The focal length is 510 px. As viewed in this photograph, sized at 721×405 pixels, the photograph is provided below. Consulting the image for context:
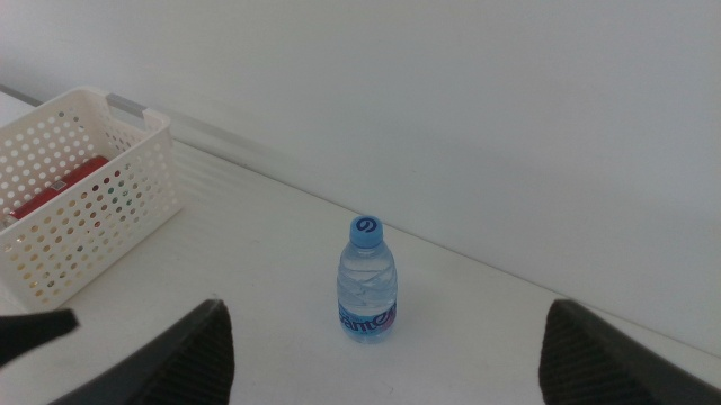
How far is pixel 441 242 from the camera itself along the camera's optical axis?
2.251 ft

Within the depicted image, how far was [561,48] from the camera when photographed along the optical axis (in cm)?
44.1

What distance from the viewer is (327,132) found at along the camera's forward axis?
0.66 metres

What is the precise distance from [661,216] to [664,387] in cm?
48.1

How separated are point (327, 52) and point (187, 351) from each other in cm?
51.8

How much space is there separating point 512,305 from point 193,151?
0.53m

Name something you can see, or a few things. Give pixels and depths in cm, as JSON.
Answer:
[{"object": "bottle", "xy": [368, 280], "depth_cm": 50.4}]

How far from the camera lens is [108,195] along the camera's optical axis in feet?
1.97

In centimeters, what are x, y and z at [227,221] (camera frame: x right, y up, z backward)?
(-18.4, -2.7, -70.3)

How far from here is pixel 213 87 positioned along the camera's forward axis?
0.72 m

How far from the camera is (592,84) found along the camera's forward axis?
1.467 ft

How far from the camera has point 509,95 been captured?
494 millimetres

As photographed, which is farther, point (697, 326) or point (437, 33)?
point (697, 326)

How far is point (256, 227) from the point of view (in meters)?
0.69

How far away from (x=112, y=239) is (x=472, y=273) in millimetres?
455

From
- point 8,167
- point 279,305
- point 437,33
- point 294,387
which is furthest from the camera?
point 8,167

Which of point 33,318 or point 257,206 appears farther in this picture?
point 257,206

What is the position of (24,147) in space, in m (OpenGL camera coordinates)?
(-0.440, 0.070, -0.669)
